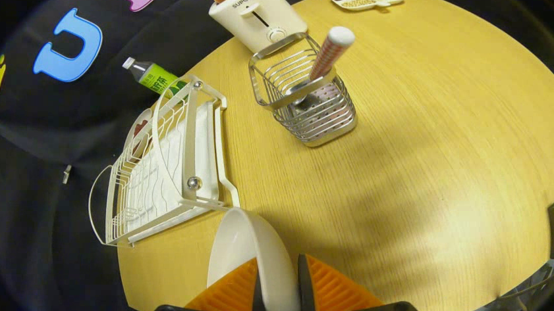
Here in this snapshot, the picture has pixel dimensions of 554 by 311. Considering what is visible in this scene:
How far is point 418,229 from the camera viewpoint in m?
0.146

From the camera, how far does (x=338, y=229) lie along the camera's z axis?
18.7cm

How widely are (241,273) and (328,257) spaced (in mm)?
107

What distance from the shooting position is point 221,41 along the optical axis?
599mm

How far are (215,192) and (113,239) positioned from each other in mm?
371

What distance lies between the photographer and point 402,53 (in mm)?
222

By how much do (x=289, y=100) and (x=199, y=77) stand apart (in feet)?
1.562

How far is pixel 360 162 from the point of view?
20.1 centimetres

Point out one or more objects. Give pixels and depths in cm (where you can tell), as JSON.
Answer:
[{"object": "cream toaster", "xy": [257, 16], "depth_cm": 28.1}, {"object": "spoon", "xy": [329, 55]}, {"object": "wire basket", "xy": [309, 101]}, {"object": "green-labelled bottle", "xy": [155, 77], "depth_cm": 39.8}, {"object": "white plate", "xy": [247, 249]}, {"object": "white dish rack", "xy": [165, 167]}]

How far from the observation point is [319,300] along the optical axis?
3.06 inches

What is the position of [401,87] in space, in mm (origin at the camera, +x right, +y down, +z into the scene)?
(140, -93, 206)

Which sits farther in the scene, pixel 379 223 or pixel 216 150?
pixel 216 150

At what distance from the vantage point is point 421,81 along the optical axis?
0.635ft

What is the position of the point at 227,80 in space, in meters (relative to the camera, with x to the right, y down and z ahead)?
(-0.103, -0.181, 0.420)

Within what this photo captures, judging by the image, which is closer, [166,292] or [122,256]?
[166,292]

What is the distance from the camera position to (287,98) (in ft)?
0.488

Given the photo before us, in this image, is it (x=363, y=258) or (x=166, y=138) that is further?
(x=166, y=138)

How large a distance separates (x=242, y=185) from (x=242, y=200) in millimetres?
23
